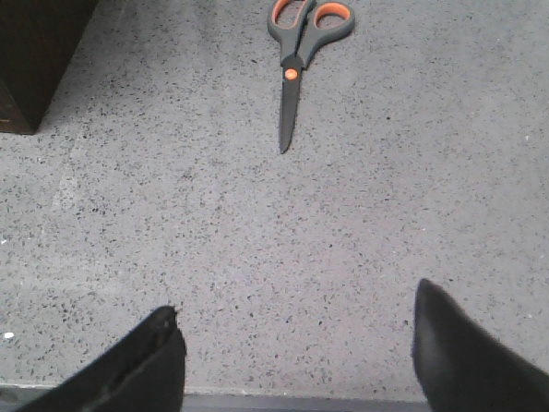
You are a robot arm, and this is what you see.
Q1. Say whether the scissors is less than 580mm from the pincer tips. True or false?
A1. True

